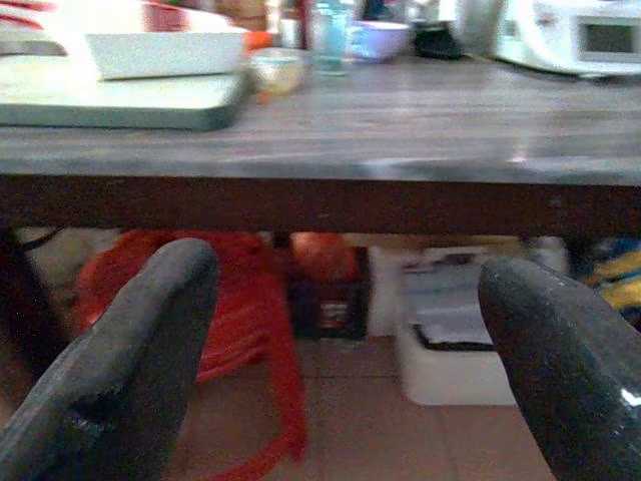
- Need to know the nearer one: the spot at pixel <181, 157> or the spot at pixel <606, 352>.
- The spot at pixel <606, 352>.
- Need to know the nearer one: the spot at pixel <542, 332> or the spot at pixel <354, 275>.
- The spot at pixel <542, 332>.
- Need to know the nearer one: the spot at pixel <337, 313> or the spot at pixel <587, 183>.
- The spot at pixel <587, 183>.
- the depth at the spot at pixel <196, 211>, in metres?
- 0.382 m.
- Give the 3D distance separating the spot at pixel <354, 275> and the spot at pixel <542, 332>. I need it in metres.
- 0.942 m.
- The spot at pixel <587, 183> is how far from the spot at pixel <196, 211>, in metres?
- 0.359 m.
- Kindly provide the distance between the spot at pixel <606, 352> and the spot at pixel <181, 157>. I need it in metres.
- 0.335 m.
